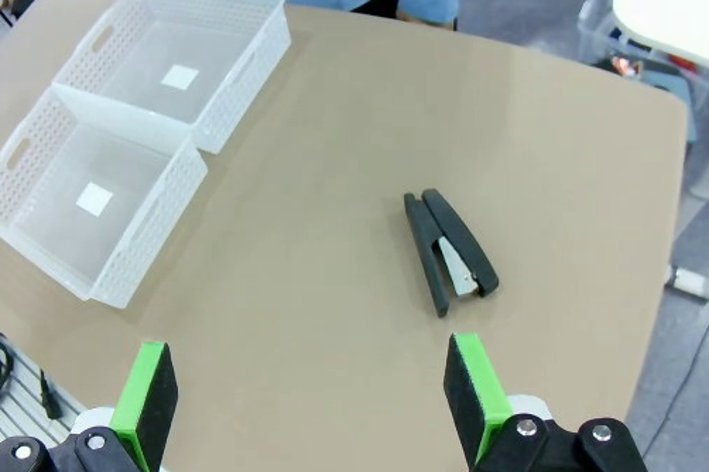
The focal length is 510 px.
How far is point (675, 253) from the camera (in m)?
1.223
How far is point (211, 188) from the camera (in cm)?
59.4
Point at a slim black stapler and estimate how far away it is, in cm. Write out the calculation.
Position in the image: (452, 252)
Endpoints: (419, 256), (473, 238)
Apparent span = sqrt((473 - 419)**2 + (256 - 238)**2) = 57 px
Actual span ~ 5.3 cm
Depth = focal length * actual span / apparent span = 510 * 5.3 / 57 = 47.4 cm
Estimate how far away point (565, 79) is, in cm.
52.8
